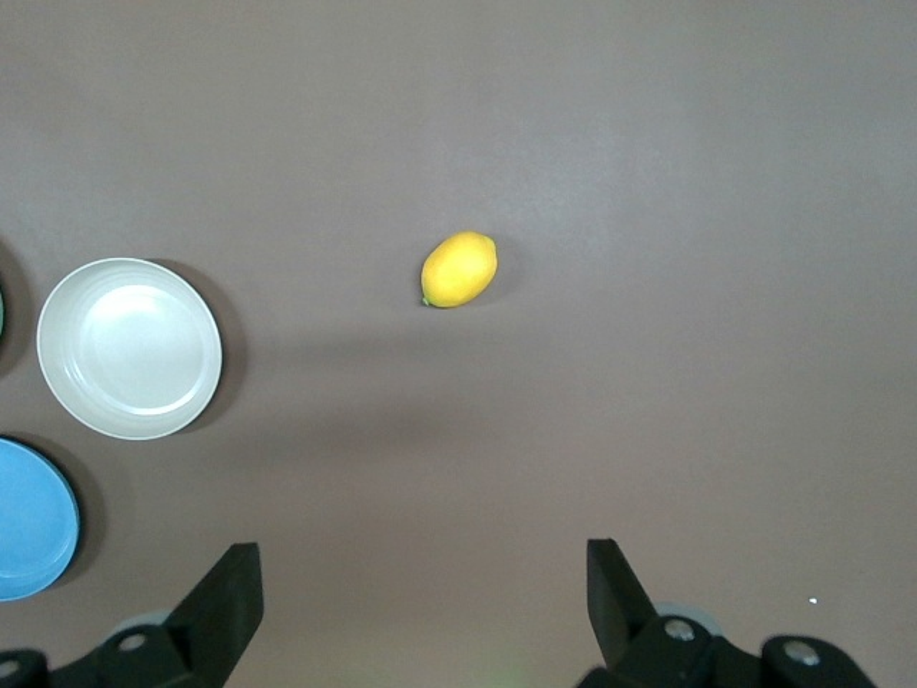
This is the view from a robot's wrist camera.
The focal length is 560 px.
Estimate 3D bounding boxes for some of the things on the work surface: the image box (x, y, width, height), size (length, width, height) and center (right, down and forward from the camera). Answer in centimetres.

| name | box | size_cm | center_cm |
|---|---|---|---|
| white plate | [37, 258, 185, 182] | [19.2, 18.9, 2.1] | [-35.3, 0.7, 59.9] |

